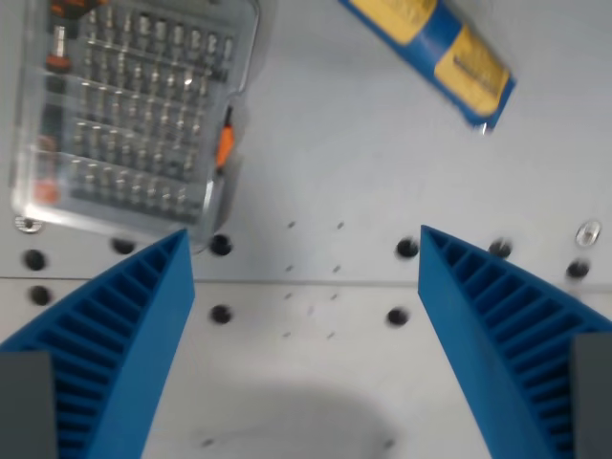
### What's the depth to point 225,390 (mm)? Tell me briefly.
Looking through the camera, point 225,390 is about 486mm away.

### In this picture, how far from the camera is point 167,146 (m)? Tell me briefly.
The distance between the lens and point 167,146 is 0.379m.

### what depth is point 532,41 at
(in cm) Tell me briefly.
Along the camera's viewing axis, point 532,41 is 37.4cm out.

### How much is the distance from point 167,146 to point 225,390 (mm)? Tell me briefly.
distance from point 167,146 to point 225,390 is roughly 217mm

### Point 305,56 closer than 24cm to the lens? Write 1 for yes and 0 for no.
0

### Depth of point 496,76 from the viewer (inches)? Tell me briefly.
Seen from the camera, point 496,76 lies at a depth of 14.3in.

